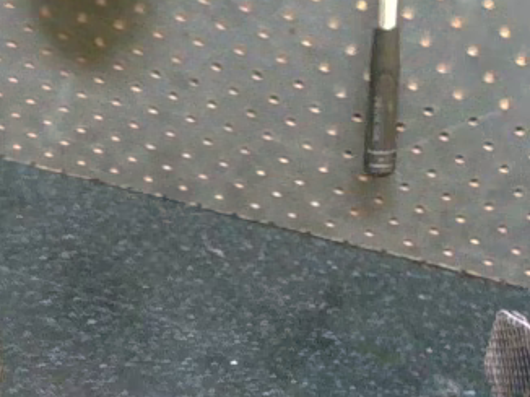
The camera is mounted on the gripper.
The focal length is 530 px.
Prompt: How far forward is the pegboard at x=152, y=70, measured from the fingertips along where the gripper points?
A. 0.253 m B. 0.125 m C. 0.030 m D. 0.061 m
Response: A

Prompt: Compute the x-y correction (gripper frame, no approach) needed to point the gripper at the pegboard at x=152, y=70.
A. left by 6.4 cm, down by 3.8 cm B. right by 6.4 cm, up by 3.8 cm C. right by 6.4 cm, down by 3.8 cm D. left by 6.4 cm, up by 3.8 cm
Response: A

